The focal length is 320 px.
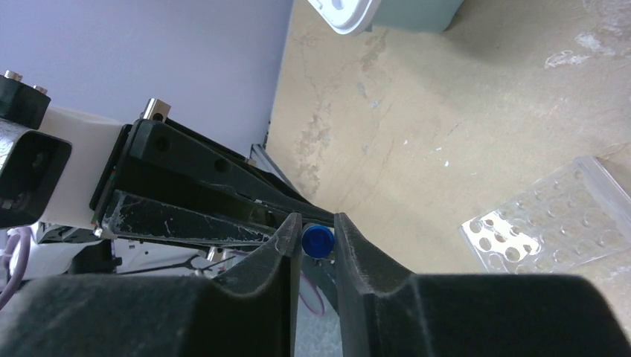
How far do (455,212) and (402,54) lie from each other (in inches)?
8.84

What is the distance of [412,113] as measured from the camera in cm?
43.5

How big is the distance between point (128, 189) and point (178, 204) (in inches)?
1.00

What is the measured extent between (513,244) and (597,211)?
0.082 meters

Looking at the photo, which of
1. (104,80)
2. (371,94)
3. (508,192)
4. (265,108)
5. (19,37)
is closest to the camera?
(508,192)

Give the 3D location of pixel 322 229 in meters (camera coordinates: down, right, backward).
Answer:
(0.018, 0.000, -0.128)

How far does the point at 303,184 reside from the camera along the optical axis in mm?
684

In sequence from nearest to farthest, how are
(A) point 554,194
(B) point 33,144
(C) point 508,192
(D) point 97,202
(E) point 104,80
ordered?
(B) point 33,144, (D) point 97,202, (A) point 554,194, (C) point 508,192, (E) point 104,80

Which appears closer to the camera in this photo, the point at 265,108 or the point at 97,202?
the point at 97,202

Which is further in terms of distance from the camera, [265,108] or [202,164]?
[265,108]

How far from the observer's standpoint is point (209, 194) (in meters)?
0.181

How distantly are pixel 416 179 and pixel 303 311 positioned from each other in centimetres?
41.9

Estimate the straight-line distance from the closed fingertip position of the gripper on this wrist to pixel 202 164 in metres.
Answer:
0.073

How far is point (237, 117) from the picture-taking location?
2.669 feet

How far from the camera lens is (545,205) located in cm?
30.9

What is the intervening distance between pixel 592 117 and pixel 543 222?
0.103 metres

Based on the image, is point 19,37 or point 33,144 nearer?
point 33,144

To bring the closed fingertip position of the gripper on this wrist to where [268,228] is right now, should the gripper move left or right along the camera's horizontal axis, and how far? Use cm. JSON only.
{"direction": "left", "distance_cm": 2.9}

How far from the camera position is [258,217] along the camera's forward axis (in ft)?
0.632

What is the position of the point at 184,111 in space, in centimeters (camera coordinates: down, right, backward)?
(-16.6, -31.7, -74.1)

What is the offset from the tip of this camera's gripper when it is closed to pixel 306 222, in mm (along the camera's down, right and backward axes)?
(7, -7, -38)

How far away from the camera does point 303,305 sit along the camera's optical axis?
69.7 centimetres

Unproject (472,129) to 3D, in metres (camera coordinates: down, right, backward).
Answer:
(-0.062, 0.172, -0.366)

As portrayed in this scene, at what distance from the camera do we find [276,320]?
0.064 m

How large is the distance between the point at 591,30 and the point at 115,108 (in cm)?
76.9

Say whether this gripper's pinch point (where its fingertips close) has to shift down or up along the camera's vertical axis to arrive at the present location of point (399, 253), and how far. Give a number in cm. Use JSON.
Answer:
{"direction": "down", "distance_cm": 8.7}

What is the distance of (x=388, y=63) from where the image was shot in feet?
1.519
